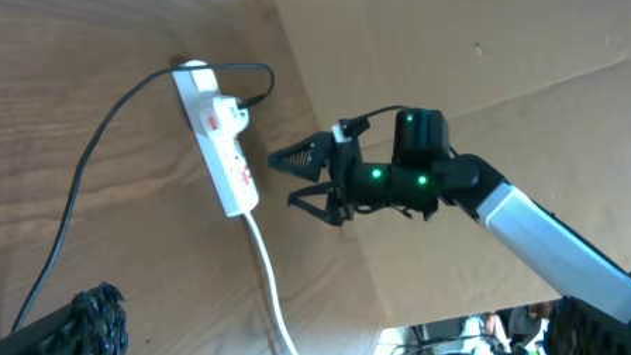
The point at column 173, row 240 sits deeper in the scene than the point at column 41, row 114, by eleven centimetres.
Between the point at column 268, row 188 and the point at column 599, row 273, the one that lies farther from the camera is the point at column 268, row 188.
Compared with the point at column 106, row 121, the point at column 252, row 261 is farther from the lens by seventeen centimetres.
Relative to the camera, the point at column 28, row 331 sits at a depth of eight centimetres.
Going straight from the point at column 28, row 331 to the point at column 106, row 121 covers forty-three centimetres.
